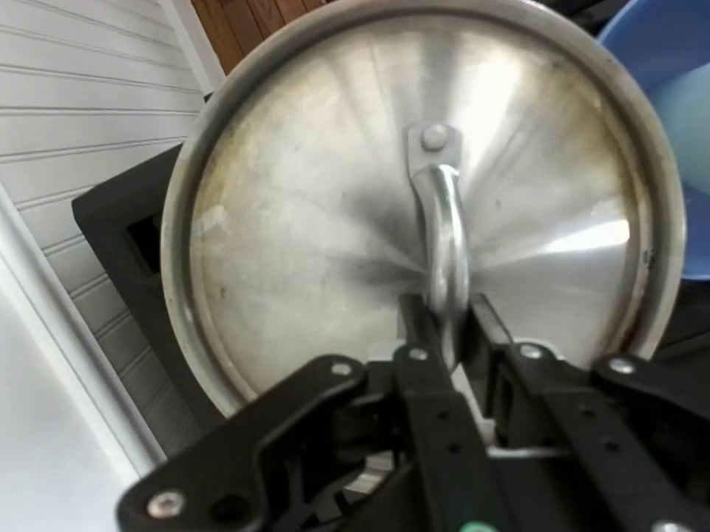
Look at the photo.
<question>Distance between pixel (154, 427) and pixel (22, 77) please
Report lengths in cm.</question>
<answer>37.9 centimeters.</answer>
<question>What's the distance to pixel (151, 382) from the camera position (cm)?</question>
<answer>55.6 centimeters.</answer>
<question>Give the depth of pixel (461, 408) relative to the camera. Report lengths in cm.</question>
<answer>9.9 centimeters.</answer>
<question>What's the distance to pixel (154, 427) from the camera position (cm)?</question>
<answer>52.8 centimeters.</answer>
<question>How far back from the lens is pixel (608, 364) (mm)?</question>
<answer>122 millimeters.</answer>
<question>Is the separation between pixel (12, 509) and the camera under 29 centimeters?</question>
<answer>No.</answer>
